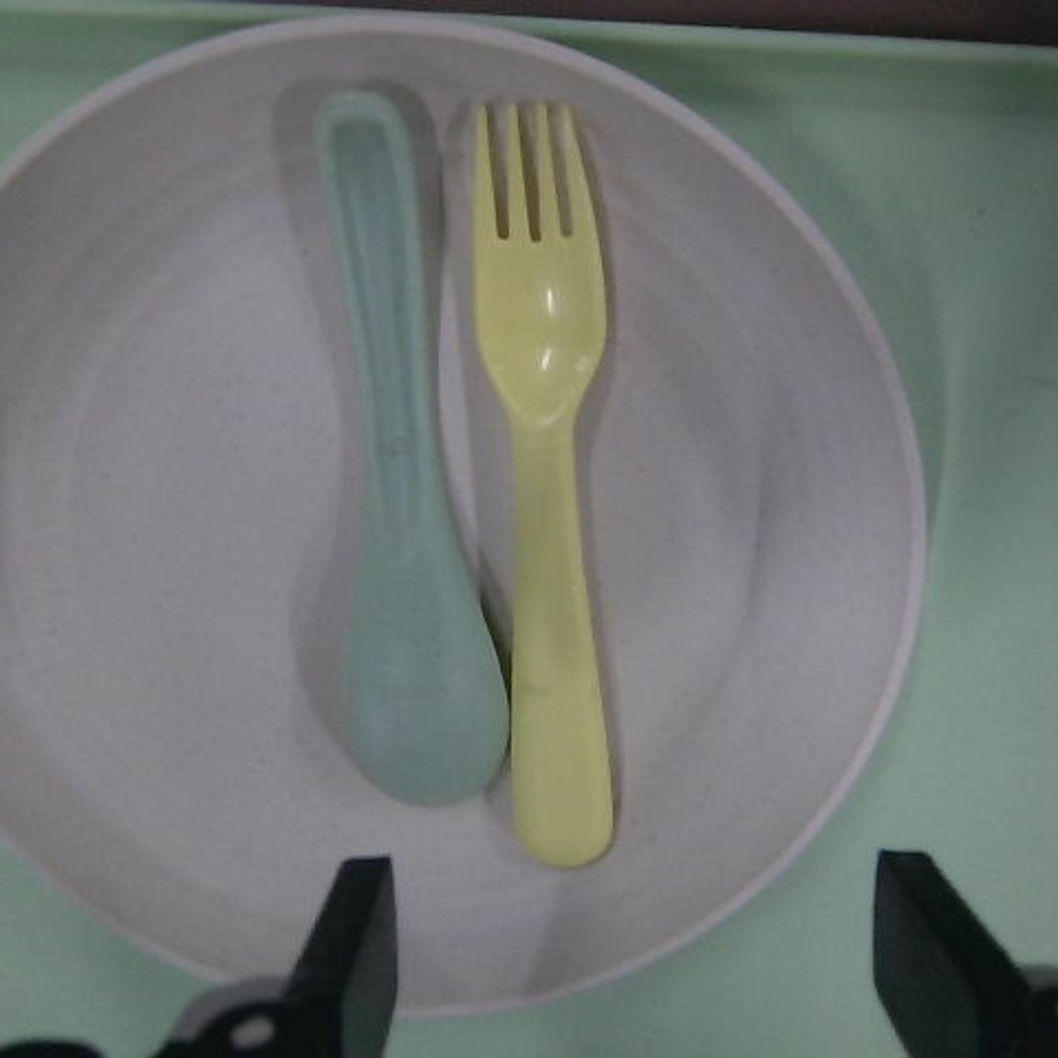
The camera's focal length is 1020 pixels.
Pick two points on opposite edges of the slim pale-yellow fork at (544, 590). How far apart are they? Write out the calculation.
True size ≈ 15.9 cm
Endpoints: (536, 104), (549, 862)
Size in pixels = √((549 − 536)² + (862 − 104)²) = 758 px
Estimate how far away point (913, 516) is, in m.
0.20
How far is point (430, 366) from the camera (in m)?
0.20
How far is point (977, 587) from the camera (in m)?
0.23
